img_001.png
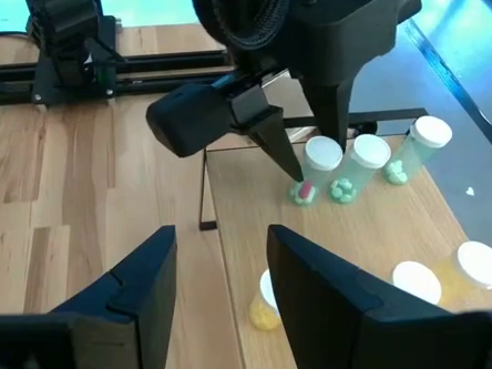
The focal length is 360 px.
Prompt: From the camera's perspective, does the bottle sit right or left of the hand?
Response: right

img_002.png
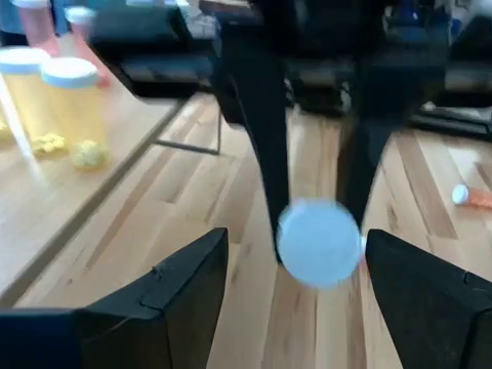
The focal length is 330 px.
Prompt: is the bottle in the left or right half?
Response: left

